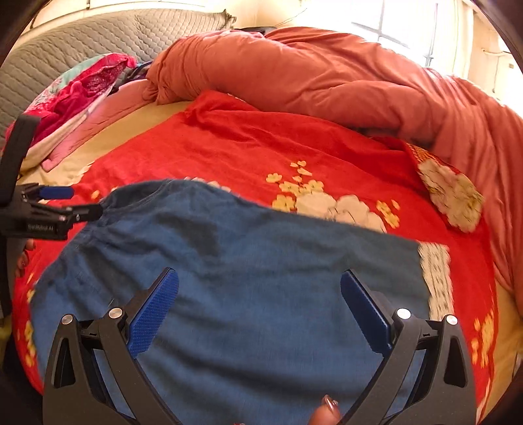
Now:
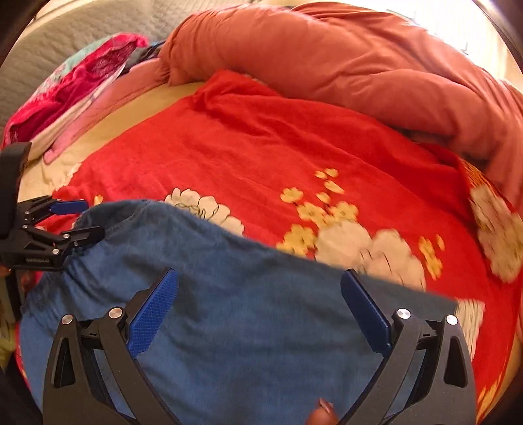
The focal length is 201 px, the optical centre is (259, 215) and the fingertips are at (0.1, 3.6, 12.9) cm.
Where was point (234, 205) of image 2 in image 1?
[233, 186]
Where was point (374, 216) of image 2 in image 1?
[337, 188]
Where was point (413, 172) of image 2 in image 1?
[367, 158]
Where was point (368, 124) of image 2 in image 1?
[329, 126]
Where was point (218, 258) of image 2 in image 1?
[230, 211]
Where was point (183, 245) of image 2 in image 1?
[204, 203]
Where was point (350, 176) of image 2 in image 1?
[316, 164]
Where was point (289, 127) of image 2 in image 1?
[267, 133]
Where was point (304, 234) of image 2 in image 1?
[286, 200]
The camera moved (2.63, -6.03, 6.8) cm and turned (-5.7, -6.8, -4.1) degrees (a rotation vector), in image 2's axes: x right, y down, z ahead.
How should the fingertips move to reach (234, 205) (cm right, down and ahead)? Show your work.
In image 1: (233, 186)
Lens distortion: small
With the camera's turn undone = (233, 186) rotated by (5.7, 6.8, 4.1) degrees = (260, 165)
Disparity in y = 165 - 205 = -40 px
Pixels from centre = 165 - 215 = -50 px
Depth = (focal length * move down - pixels from centre * move ahead) / disparity = (201 * (-6.03) - (-50) * 6.8) / (-40) = (-1212.03 - (-340)) / (-40) = -872.03 / (-40) = 21.8 cm
Right of the camera = (x - centre x) * depth / focal length = (234 - 259) * 21.8 / 201 = -2.7 cm
Down from the camera = (y - centre y) * depth / focal length = (205 - 215) * 21.8 / 201 = -1.1 cm
From the fingertips = (right, down, depth) - fingertips = (-2.7, -1.1, 21.8) - (0.1, 3.6, 12.9) = (-2.8, -4.7, 8.9) cm
Between the fingers? no
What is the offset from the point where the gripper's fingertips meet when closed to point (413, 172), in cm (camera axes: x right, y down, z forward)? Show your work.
In image 1: (367, 158)
Lens distortion: large, but it has little effect on this depth
With the camera's turn undone = (367, 158) rotated by (5.7, 6.8, 4.1) degrees = (410, 140)
Disparity in y = 140 - 172 = -32 px
Pixels from centre = 140 - 215 = -75 px
Depth = (focal length * move down - pixels from centre * move ahead) / disparity = (201 * (-6.03) - (-75) * 6.8) / (-32) = (-1212.03 - (-510)) / (-32) = -702.03 / (-32) = 21.9 cm
Right of the camera ~ 21.9 cm
Down from the camera ~ -6.1 cm
From the fingertips = (right, down, depth) - fingertips = (21.9, -6.1, 21.9) - (0.1, 3.6, 12.9) = (21.8, -9.7, 9.0) cm
Between the fingers? no
